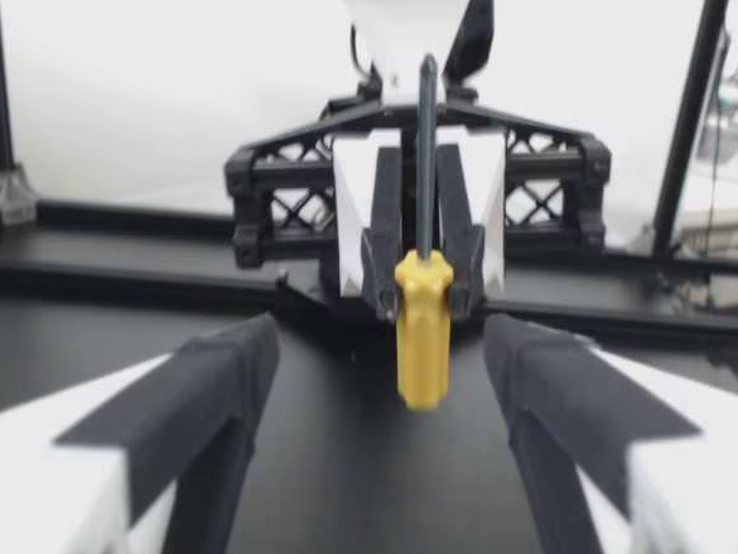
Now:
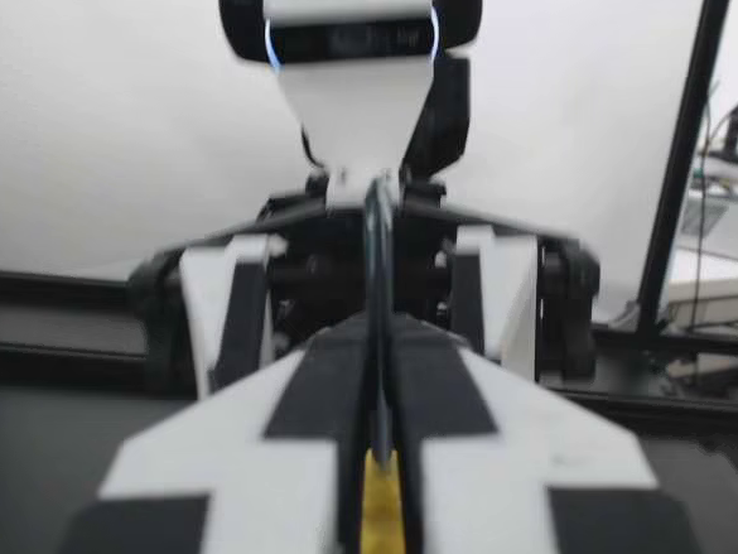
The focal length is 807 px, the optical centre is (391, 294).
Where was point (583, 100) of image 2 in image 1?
[603, 28]
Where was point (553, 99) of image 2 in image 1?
[573, 27]
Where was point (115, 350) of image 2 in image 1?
[159, 271]
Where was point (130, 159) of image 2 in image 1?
[166, 92]
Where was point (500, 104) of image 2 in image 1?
[521, 33]
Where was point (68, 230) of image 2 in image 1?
[109, 160]
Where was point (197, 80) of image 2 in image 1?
[228, 13]
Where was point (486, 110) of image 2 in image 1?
[508, 40]
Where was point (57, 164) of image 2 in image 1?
[97, 97]
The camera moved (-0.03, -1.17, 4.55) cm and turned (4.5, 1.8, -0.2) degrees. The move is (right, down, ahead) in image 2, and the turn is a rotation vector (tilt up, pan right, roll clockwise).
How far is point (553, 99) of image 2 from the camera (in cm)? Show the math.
Same point in image 1: (573, 27)
Lens distortion: small
Corrected for the turn = (573, 27) rotated by (-4.5, -1.8, 0.2) degrees = (544, 98)
Disparity in x = 544 - 553 = -9 px, too small to triangulate
Depth by eye ≈ 81.2 cm
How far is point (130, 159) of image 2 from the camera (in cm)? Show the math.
Same point in image 1: (166, 92)
Lens distortion: small
Corrected for the turn = (166, 92) rotated by (-4.5, -1.8, 0.2) degrees = (143, 156)
Disparity in x = 143 - 130 = 13 px
Pixels from centre = 143 - 391 = -248 px
Depth = (focal length × move right - pixels from centre × move ahead) / disparity = (807 × (-0.03) - (-248) × 4.55) / 13 = (-24.21 - (-1128.4)) / 13 = 1104.19 / 13 = 84.9 cm
